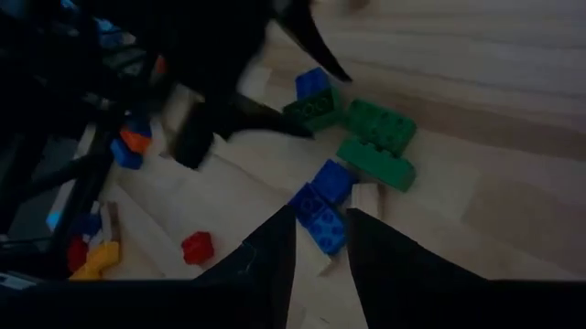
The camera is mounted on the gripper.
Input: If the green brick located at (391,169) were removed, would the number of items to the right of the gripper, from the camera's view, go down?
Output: yes
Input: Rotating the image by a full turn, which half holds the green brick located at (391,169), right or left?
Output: right
